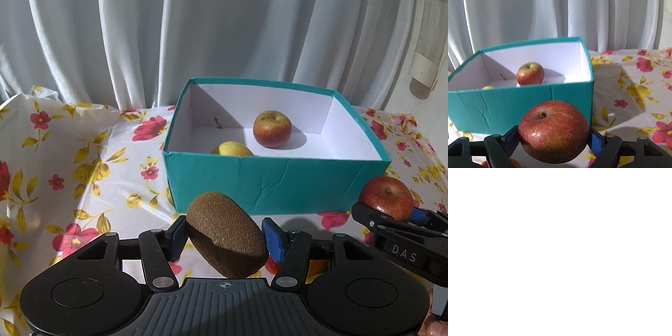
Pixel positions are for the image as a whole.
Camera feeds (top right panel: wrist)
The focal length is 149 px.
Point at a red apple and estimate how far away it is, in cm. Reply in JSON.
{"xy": [554, 131], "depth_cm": 10.3}
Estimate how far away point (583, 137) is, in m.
0.109
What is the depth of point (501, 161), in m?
0.064
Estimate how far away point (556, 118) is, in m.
0.110
